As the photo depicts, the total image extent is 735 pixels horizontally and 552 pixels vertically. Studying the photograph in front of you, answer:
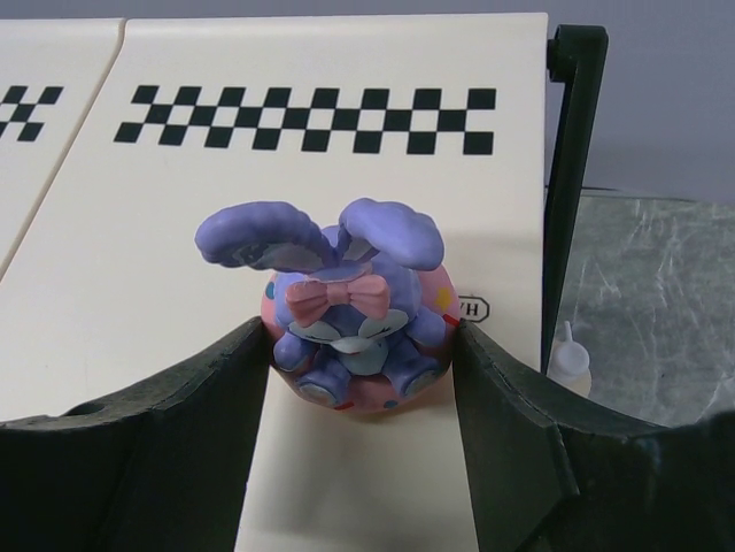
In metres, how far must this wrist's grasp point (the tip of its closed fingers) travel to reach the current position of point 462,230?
0.060

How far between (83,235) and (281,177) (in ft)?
0.308

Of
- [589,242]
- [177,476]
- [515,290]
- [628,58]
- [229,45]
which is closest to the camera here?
[177,476]

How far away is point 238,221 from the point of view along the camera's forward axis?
84 mm

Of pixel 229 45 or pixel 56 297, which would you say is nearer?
pixel 56 297

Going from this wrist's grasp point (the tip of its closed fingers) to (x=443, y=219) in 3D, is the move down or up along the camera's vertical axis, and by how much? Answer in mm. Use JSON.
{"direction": "up", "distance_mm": 40}

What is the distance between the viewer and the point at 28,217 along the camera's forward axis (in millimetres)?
211

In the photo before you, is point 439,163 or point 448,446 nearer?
point 448,446

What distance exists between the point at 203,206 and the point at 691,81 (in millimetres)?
502

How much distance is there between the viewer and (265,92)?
0.222m

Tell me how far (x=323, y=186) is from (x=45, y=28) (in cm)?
21.3

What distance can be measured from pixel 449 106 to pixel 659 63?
0.372 metres

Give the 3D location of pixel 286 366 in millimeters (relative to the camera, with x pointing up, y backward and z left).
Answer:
(-26, -126, 25)

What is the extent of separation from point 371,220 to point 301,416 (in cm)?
8.4

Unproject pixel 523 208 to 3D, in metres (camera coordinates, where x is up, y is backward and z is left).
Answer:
(0.025, -0.177, -0.058)

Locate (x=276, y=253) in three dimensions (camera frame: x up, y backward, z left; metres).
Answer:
(0.004, -0.094, 0.021)

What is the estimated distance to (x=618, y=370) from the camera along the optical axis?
0.553 meters

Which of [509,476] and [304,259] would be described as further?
[304,259]

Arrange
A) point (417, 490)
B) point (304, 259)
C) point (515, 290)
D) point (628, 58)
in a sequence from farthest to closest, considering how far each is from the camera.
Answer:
1. point (628, 58)
2. point (515, 290)
3. point (417, 490)
4. point (304, 259)

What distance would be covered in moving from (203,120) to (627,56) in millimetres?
427

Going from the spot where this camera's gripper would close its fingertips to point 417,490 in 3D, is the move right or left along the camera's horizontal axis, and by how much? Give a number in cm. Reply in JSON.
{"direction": "right", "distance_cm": 1.8}

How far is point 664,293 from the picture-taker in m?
0.583

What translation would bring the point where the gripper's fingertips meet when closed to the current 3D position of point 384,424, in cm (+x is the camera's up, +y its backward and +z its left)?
(-3.2, -0.2, -0.8)

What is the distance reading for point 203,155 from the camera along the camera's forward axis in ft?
0.698

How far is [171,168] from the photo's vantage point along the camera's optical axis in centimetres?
21.2

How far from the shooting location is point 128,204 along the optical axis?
20.7cm

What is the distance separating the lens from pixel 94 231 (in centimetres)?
20.2
